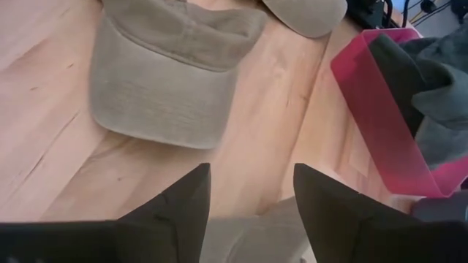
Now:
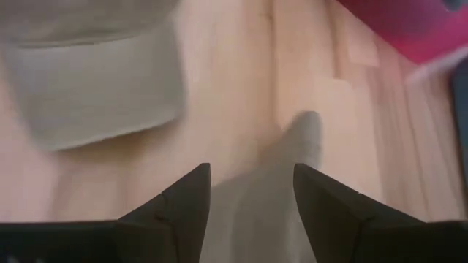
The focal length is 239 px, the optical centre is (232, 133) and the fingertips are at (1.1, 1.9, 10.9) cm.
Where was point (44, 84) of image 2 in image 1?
[133, 75]
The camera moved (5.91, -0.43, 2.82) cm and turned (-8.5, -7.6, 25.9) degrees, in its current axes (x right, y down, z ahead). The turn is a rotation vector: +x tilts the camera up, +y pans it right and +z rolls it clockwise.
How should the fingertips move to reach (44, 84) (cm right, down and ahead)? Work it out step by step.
In image 1: (133, 75)
Lens distortion: small
With the camera's turn undone = (133, 75) rotated by (8.5, 7.6, -25.9) degrees = (142, 83)
Shift in x = 142 - 44 = 98 px
Pixels from centre = 142 - 232 = -90 px
Depth = (focal length * move right - pixels from centre * move ahead) / shift = (239 * 5.91 - (-90) * 2.82) / 98 = (1412.49 - (-253.8)) / 98 = 1666.29 / 98 = 17.0 cm
Right of the camera ≈ -13.6 cm
Down from the camera ≈ -3.5 cm
Offset = (right, down, depth) - fingertips = (-13.6, -3.5, 17.0) - (1.1, 1.9, 10.9) = (-14.7, -5.4, 6.1) cm
Between the fingers? no
